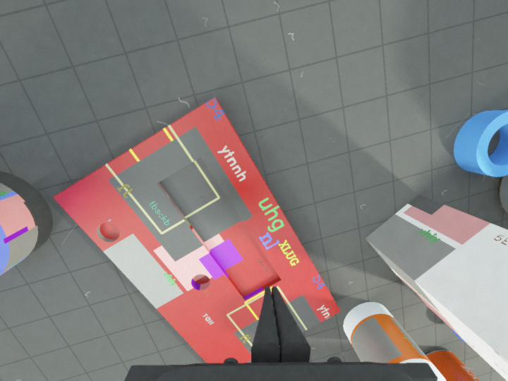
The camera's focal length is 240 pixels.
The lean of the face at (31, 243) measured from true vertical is 1 degree.
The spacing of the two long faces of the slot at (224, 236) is 1.4 in.
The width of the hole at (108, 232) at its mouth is 0.6 in.
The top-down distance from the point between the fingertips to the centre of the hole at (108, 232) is 4.3 in.
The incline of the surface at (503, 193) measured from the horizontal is 89 degrees.
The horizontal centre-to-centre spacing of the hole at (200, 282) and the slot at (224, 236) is 1.8 in.
